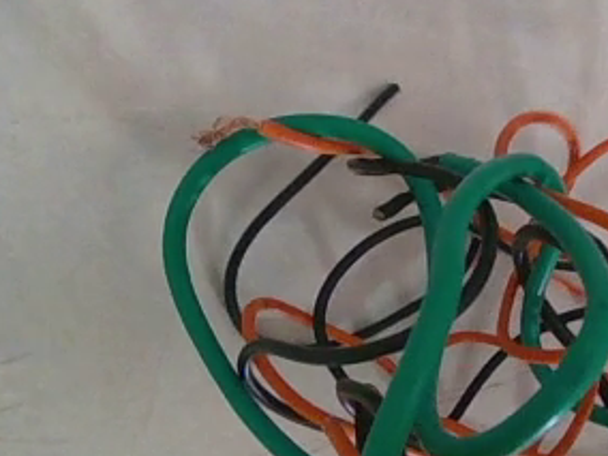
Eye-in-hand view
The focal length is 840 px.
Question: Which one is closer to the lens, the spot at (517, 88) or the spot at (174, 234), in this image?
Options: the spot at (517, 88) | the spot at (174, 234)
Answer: the spot at (174, 234)

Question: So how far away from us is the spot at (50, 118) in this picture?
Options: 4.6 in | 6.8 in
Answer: 4.6 in

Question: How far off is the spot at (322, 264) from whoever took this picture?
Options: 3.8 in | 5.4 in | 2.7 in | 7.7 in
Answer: 5.4 in

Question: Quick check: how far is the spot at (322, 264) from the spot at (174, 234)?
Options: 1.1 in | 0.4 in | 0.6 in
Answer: 1.1 in

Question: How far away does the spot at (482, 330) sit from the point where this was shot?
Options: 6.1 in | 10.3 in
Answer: 6.1 in

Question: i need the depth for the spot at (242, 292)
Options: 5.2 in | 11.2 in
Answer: 5.2 in

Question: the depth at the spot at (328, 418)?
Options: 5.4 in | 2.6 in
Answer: 5.4 in

